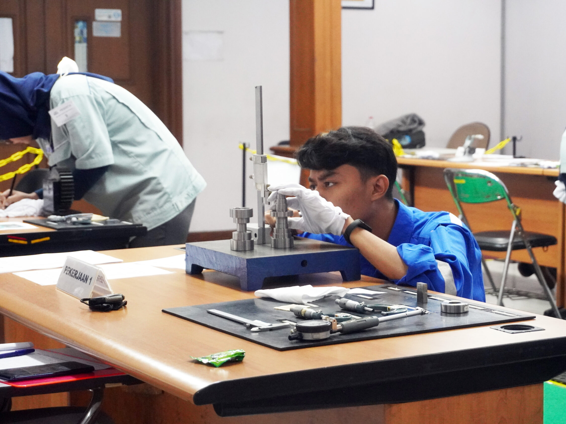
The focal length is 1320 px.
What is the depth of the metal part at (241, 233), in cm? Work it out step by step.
Opposite edges: (242, 206), (242, 250)
Real span ≈ 9.1 cm
Span in the image = 250 - 206 = 44 px
Depth = focal length * real span / span in the image = 1320 * 9.1 / 44 = 273.0 cm
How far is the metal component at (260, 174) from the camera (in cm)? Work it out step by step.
Opposite edges: (256, 86), (263, 243)
Real span ≈ 33.8 cm
Span in the image = sqrt((263 - 256)^2 + (243 - 86)^2) = 157 px
Depth = focal length * real span / span in the image = 1320 * 33.8 / 157 = 284.2 cm
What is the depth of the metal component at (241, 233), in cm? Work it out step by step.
Opposite edges: (241, 207), (242, 250)
Real span ≈ 9.1 cm
Span in the image = sqrt((242 - 241)^2 + (250 - 207)^2) = 43 px
Depth = focal length * real span / span in the image = 1320 * 9.1 / 43 = 279.3 cm
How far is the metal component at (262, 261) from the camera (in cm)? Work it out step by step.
Opposite edges: (185, 267), (359, 262)
Real span ≈ 37.2 cm
Span in the image = sqrt((359 - 185)^2 + (267 - 262)^2) = 174 px
Depth = focal length * real span / span in the image = 1320 * 37.2 / 174 = 282.2 cm
